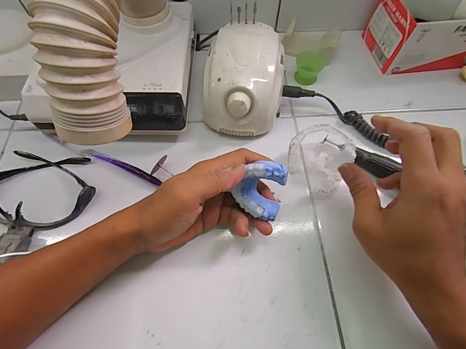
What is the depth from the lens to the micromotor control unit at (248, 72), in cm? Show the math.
Opposite edges: (243, 22), (243, 136)
Physical size parallel to the image plane: about 15.7 cm
Size in the image = 136 - 22 = 114 px
Focal length: about 260 px
Distance = focal length * physical size / size in the image = 260 * 15.7 / 114 = 35.8 cm
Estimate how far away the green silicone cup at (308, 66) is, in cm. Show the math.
Opposite edges: (309, 51), (309, 85)
Physical size parallel to the image plane: about 5.3 cm
Size in the image = 85 - 51 = 34 px
Distance = focal length * physical size / size in the image = 260 * 5.3 / 34 = 40.5 cm
